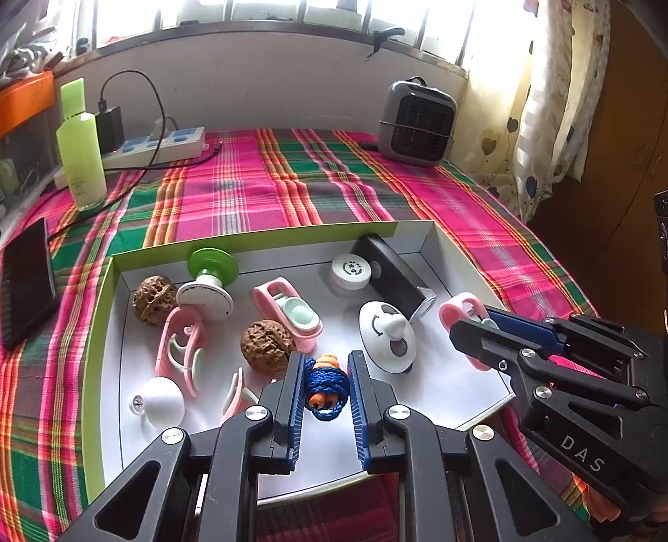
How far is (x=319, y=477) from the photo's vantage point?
10.3cm

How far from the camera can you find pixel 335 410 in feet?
0.331

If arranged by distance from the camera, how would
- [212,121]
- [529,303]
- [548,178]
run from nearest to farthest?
[529,303], [212,121], [548,178]

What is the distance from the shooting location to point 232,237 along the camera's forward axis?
0.163 m

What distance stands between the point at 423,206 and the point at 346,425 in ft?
0.843

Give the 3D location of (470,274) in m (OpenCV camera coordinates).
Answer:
(0.099, 0.001, 0.184)

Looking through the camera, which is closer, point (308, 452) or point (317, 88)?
point (308, 452)

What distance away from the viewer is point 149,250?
0.144 meters

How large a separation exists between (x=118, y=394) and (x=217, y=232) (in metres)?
0.149

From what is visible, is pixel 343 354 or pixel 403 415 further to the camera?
pixel 343 354

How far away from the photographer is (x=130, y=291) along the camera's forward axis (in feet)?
0.507

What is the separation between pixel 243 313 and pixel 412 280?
10.8cm

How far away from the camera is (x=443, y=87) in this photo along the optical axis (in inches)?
21.46

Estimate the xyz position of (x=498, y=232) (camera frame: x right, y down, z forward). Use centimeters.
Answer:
(21.3, -5.3, 31.0)

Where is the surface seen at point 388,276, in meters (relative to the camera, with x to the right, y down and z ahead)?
(0.036, 0.003, 0.179)

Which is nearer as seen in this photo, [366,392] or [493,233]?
[366,392]

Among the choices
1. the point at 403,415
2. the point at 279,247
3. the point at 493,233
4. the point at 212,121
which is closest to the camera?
the point at 403,415

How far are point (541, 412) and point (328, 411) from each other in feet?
0.275

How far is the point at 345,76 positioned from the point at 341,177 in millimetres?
332

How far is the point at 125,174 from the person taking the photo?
0.276 meters

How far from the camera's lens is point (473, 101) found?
0.545 metres

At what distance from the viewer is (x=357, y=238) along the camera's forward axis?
0.198 meters

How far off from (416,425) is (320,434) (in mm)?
69
